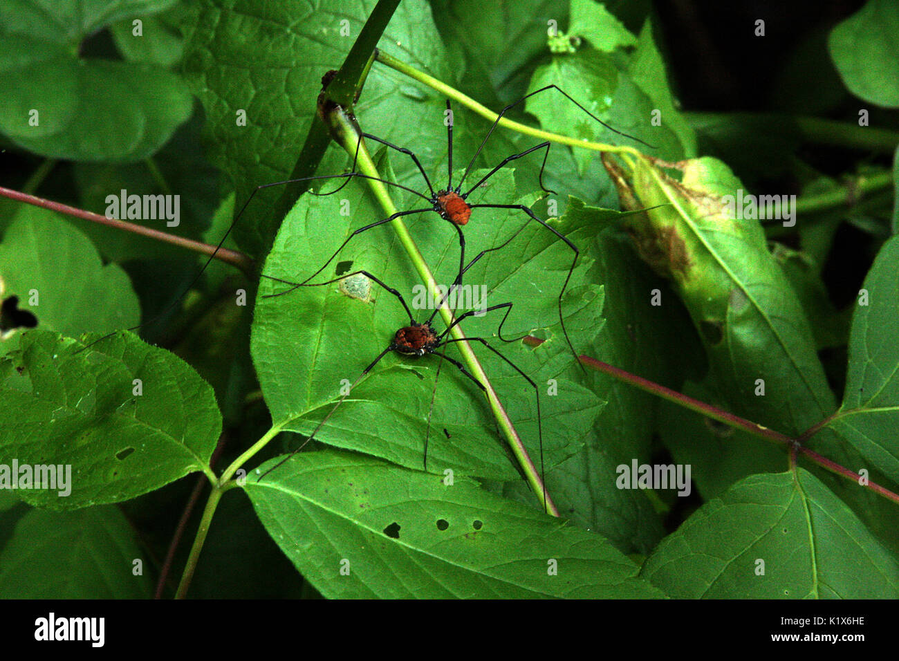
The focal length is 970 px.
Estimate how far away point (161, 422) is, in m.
0.157
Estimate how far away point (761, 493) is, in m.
0.167
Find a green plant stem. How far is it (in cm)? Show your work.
Location: (444, 310)
Edges: (336, 113), (556, 515)
Apparent size = √((556 - 336)² + (515 - 113)²) = 458 px
Actual size ≈ 7.6 cm
Depth = focal length · actual size / apparent size = 970 · 7.6 / 458 = 16.1 cm
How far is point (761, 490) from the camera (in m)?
0.167
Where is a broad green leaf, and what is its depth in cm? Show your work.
Location: (428, 537)
Edges: (248, 494), (662, 594)
Apparent size = √((662 - 248)² + (594 - 494)²) = 426 px
Actual size ≈ 6.5 cm
Depth = focal length · actual size / apparent size = 970 · 6.5 / 426 = 14.8 cm
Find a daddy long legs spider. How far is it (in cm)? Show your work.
Location: (457, 196)
Edges: (252, 192), (647, 146)
Apparent size = √((647 - 252)² + (192 - 146)²) = 398 px
Actual size ≈ 6.9 cm
Depth = focal length · actual size / apparent size = 970 · 6.9 / 398 = 16.8 cm
